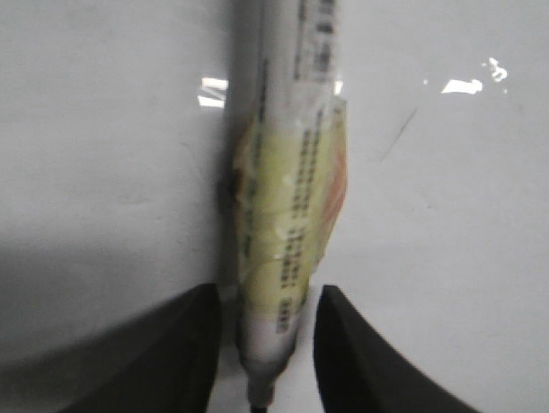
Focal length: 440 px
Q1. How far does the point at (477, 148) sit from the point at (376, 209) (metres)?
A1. 0.034

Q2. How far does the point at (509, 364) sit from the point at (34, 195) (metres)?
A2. 0.163

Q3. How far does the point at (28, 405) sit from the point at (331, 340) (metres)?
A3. 0.087

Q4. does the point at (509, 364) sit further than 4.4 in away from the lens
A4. Yes

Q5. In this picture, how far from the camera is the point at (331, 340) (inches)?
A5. 3.8

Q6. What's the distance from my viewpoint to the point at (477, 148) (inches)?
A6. 5.0

